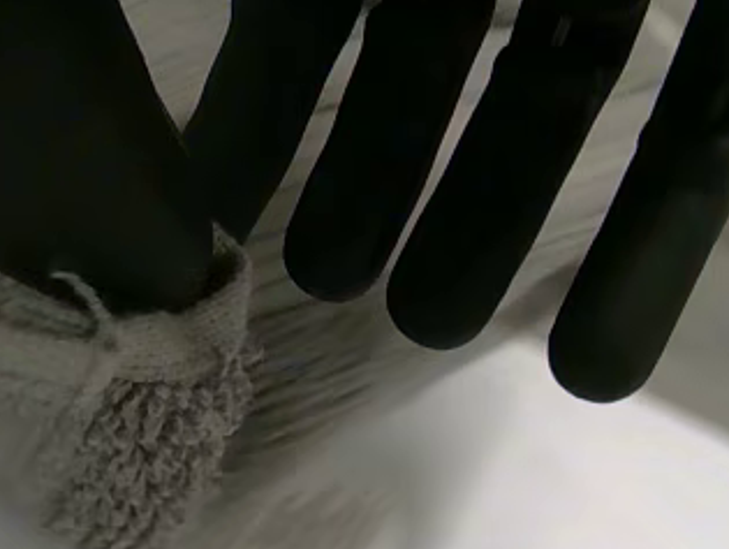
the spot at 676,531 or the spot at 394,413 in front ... The spot at 394,413.
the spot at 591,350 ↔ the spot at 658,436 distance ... 14.9 cm.
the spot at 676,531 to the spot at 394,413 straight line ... 8.8 cm.
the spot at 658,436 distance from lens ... 25.5 cm.
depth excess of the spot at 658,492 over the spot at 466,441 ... 3.3 cm.
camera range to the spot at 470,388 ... 21.6 cm.
